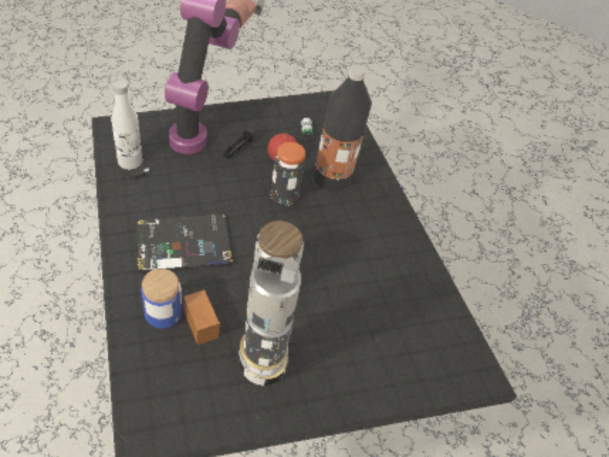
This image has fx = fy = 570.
more distant of the jar near column 162, row 298 / the book near column 183, row 243: The book
depth of the can near column 271, row 300: 0.84 metres
the spot at pixel column 223, row 97 compared to the spot at pixel column 277, row 244, nearer: The spot at pixel column 277, row 244
the spot at pixel column 212, row 12 depth from viewpoint: 1.19 metres
distant one of the spot at pixel column 359, row 310, the spot at pixel column 381, row 135: The spot at pixel column 381, row 135
foreground pick, the spot at pixel column 202, row 257 vs the spot at pixel column 264, row 325: The spot at pixel column 264, row 325
camera-to-bottle near column 125, row 128 distance: 1.24 metres
